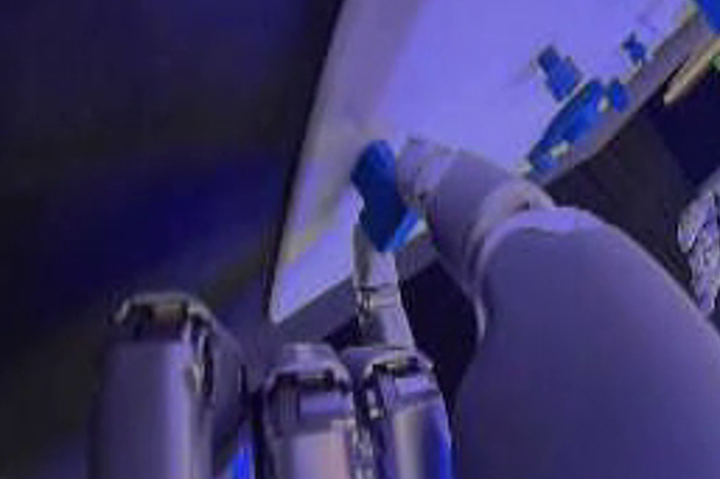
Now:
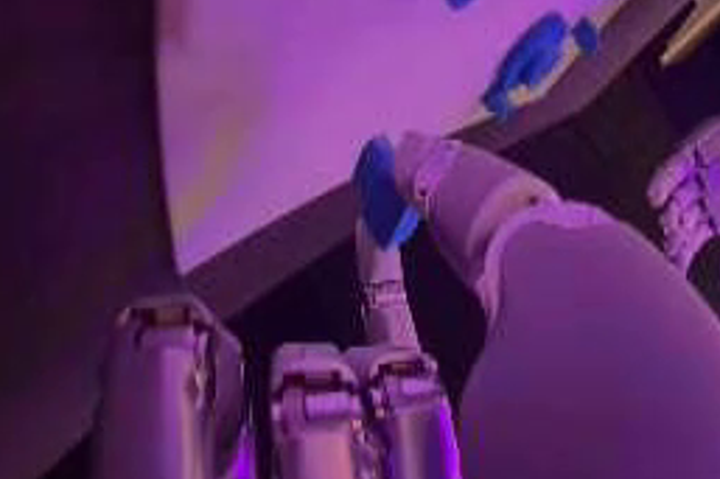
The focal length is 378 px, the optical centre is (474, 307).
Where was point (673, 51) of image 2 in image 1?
[675, 92]
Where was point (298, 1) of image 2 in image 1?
[438, 95]
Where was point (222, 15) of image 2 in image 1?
[383, 105]
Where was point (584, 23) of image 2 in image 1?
[616, 85]
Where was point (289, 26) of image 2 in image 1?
[424, 115]
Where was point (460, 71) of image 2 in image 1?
[517, 138]
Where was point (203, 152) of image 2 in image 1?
[317, 220]
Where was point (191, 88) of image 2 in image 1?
[328, 163]
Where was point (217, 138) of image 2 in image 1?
[332, 207]
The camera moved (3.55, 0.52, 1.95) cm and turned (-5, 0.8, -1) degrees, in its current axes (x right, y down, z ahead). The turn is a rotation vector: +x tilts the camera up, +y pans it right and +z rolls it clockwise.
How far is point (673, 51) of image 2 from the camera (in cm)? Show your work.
In image 1: (675, 92)
Lens distortion: too large to triangulate
Depth ~ 146.4 cm
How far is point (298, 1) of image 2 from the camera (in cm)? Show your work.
In image 1: (438, 95)
Lens distortion: too large to triangulate
Depth ~ 8.1 cm
